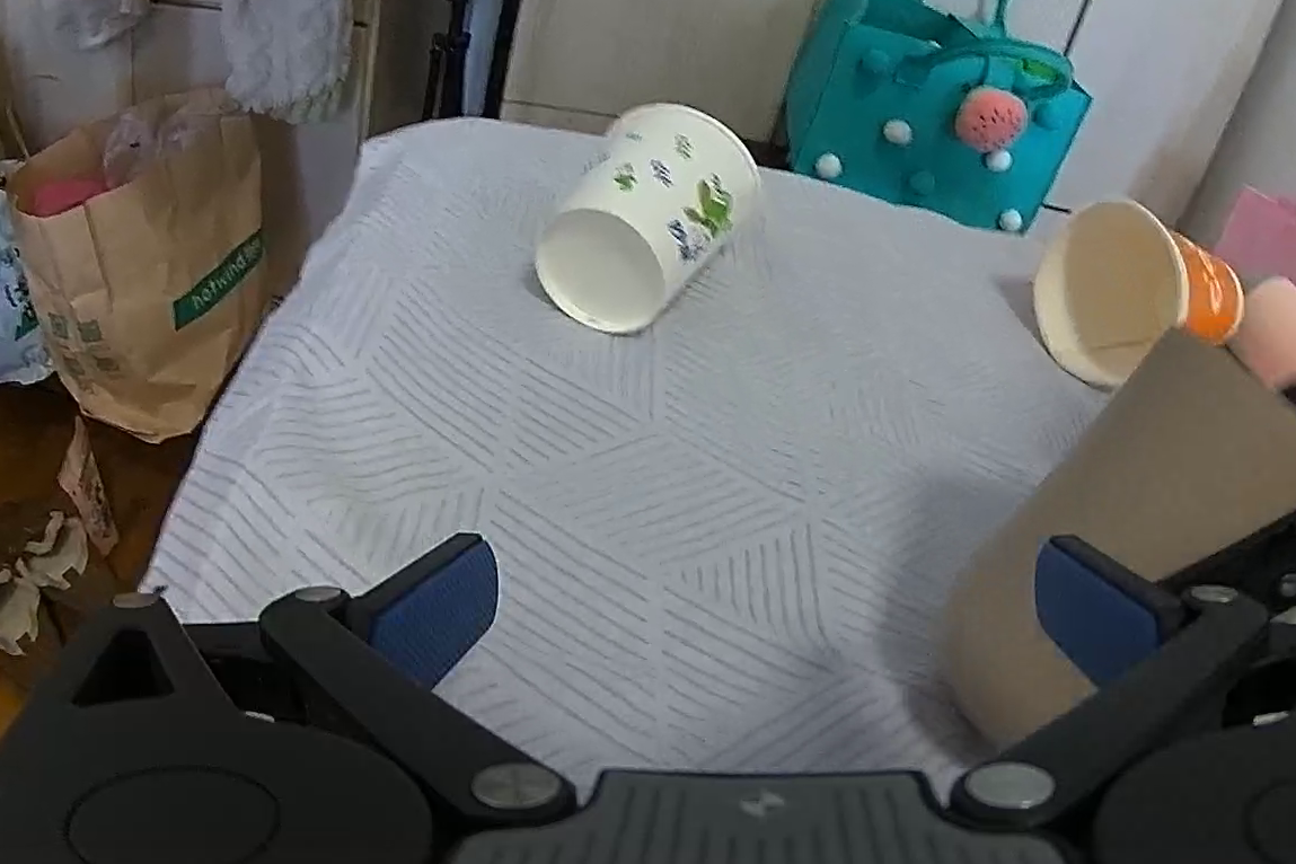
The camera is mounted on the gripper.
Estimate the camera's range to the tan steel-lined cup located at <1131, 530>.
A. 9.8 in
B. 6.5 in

B

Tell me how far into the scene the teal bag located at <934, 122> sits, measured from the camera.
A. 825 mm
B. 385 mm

A

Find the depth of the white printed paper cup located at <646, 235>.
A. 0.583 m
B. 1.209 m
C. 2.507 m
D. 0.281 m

D

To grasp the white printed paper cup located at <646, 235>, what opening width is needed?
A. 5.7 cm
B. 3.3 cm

A

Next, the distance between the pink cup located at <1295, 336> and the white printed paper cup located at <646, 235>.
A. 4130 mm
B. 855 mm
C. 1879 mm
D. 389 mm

D

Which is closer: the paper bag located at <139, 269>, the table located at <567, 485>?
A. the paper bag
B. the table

B

